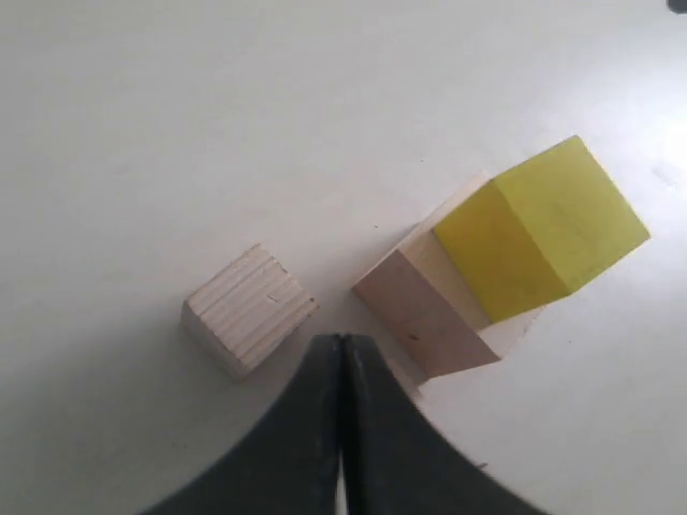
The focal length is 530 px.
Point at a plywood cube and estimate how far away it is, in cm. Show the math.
Location: (242, 313)
Edges: (207, 347), (285, 271)
Apparent span = √((285 - 207)² + (347 - 271)²) = 109 px
Real span ≈ 5.7 cm
Depth = focal length × real span / apparent span = 530 × 5.7 / 109 = 27.7 cm
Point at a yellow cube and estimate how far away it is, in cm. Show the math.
Location: (552, 222)
Edges: (466, 280), (612, 182)
Apparent span = √((612 - 466)² + (280 - 182)²) = 176 px
Real span ≈ 8.1 cm
Depth = focal length × real span / apparent span = 530 × 8.1 / 176 = 24.4 cm
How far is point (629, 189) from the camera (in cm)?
45.2
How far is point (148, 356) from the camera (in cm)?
29.1
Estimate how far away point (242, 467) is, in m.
0.068
